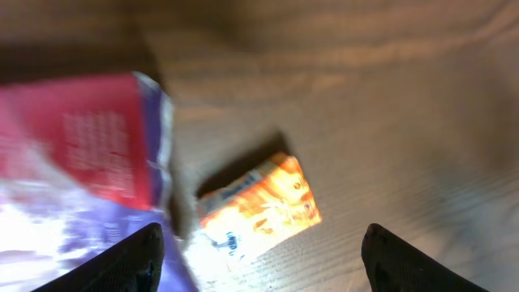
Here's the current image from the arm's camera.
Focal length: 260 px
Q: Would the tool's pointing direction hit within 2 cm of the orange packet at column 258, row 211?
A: no
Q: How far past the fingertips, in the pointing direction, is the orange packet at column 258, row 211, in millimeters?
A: 59 mm or so.
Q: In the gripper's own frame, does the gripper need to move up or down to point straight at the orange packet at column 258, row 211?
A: You'd move down.
